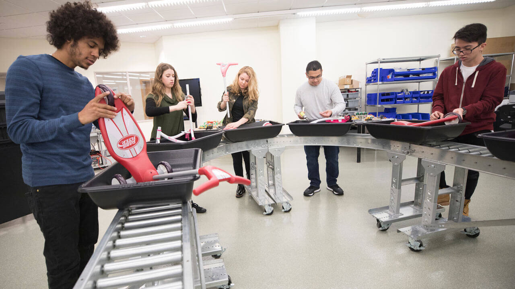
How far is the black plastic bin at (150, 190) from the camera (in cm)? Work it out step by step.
Edges: (79, 190), (199, 176)
True size ≈ 34.0 cm
Apparent size = sqrt((199 - 79)^2 + (190 - 176)^2) = 121 px
Focal length ≈ 250 px
Depth = focal length * true size / apparent size = 250 * 34.0 / 121 = 70.2 cm
